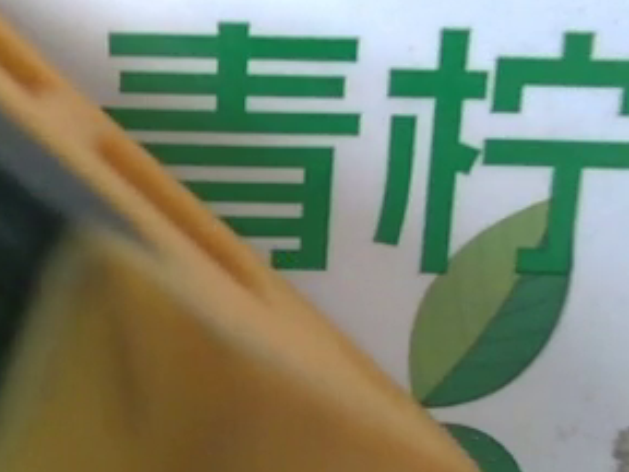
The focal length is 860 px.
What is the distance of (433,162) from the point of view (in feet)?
0.188

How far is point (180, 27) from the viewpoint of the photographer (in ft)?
0.184

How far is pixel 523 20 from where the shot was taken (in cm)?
5.7

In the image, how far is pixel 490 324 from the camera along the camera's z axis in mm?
59

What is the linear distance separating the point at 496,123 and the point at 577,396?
0.062 feet

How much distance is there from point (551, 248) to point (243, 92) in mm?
23

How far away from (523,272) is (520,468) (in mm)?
13

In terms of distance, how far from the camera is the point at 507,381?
0.059 meters

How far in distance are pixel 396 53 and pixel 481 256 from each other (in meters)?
0.014

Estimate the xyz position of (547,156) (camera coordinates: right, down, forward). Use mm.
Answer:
(15, -5, 59)

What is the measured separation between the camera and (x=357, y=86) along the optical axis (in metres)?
0.056

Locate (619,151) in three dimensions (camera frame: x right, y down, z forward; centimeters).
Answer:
(2.0, -0.5, 5.9)

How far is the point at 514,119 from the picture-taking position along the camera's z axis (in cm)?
5.8

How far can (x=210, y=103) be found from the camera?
57mm

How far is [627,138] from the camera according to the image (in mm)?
59

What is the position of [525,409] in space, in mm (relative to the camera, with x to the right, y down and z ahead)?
(14, 12, 59)
